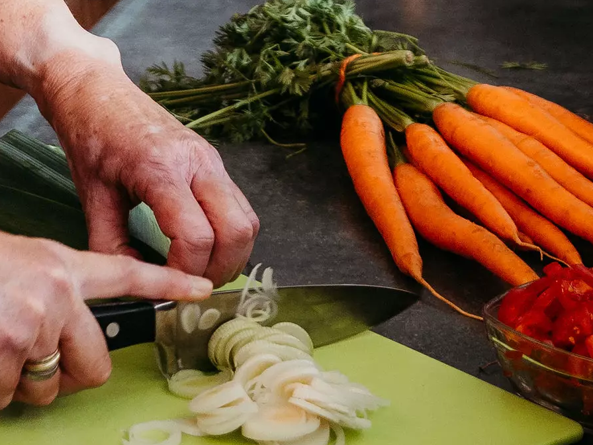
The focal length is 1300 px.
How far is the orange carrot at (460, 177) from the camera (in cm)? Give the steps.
Edges: (411, 123), (518, 244)
Real span: about 15.2 cm
Span in the image = sqrt((518 - 411)^2 + (244 - 123)^2) = 162 px
Depth = focal length * real span / span in the image = 1300 * 15.2 / 162 = 122.0 cm
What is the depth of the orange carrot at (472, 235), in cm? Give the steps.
Edges: (393, 170), (526, 282)
Real span: about 15.5 cm
Span in the image = sqrt((526 - 393)^2 + (282 - 170)^2) = 174 px
Depth = focal length * real span / span in the image = 1300 * 15.5 / 174 = 115.8 cm
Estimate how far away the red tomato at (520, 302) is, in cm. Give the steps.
Edges: (544, 277), (506, 325)
Real span: about 4.4 cm
Span in the image = sqrt((544 - 506)^2 + (325 - 277)^2) = 61 px
Depth = focal length * real span / span in the image = 1300 * 4.4 / 61 = 93.8 cm
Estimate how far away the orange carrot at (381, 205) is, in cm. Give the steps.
Edges: (355, 105), (406, 274)
Real span: about 16.6 cm
Span in the image = sqrt((406 - 355)^2 + (274 - 105)^2) = 177 px
Depth = focal length * real span / span in the image = 1300 * 16.6 / 177 = 121.9 cm
